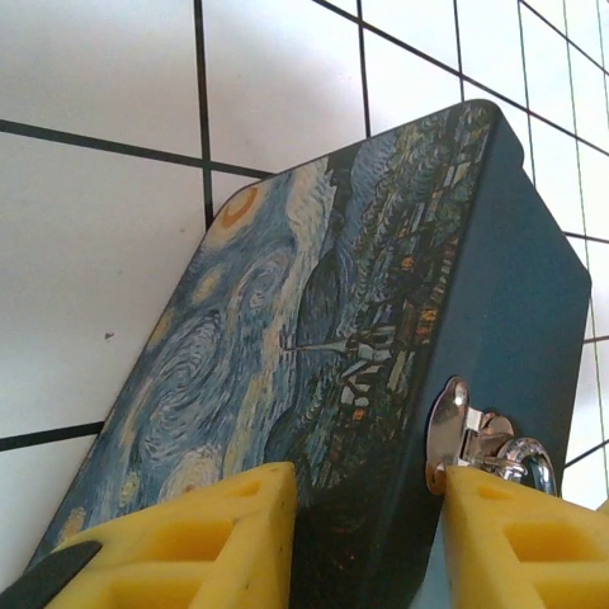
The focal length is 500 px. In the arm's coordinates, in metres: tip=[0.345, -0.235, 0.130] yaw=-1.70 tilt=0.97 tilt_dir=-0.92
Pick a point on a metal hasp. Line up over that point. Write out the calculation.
Metal hasp: at (468, 437)
Where the gripper would land: (367, 490)
Offset right in the image: about 0.022 m
Offset up in the image: about 0.009 m
Image right, in the arm's axes = (cos(yaw), sin(yaw)) = (cos(-1.70), sin(-1.70)) = (-0.129, -0.992)
Image up, in the arm's axes = (-sin(yaw), cos(yaw)) = (0.992, -0.129)
Move = offset right * image right + offset up * image up = 0.022 * (-0.129, -0.992) + 0.009 * (0.992, -0.129) = (0.006, -0.023) m
New position = tip + move = (0.345, -0.235) + (0.006, -0.023) = (0.351, -0.258) m
Length of the move = sqrt(0.006^2 + (-0.023)^2) = 0.024 m
Lined up to begin with (within 0.02 m)? 0.024 >= 0.02, so no
